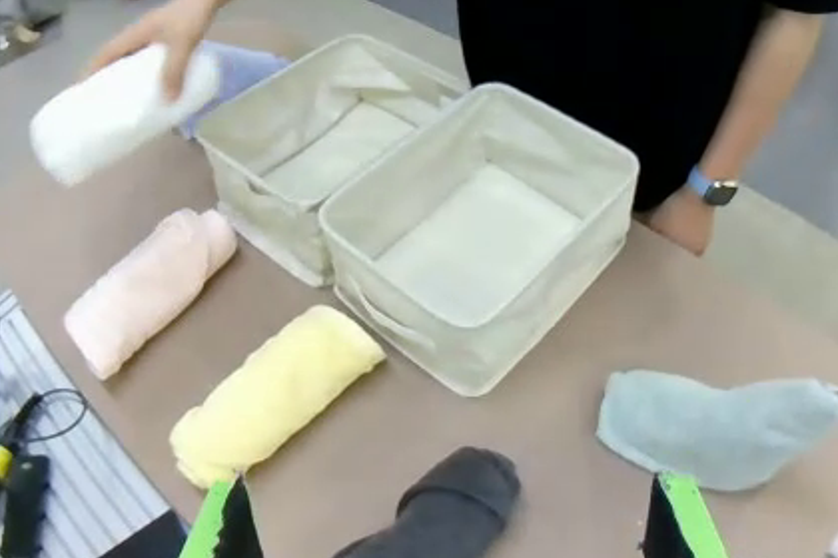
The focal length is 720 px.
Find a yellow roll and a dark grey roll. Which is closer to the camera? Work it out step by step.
Yellow roll: pixel (276, 393), depth: about 66.5 cm
Dark grey roll: pixel (416, 543), depth: about 56.9 cm
Compare the depths: 56.9 < 66.5
Answer: dark grey roll
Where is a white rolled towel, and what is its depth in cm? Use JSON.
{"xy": [106, 116], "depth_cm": 63.8}
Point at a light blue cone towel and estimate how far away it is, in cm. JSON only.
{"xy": [719, 427], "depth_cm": 57.7}
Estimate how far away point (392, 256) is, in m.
0.835
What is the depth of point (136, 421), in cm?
72.9
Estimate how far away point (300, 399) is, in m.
0.678
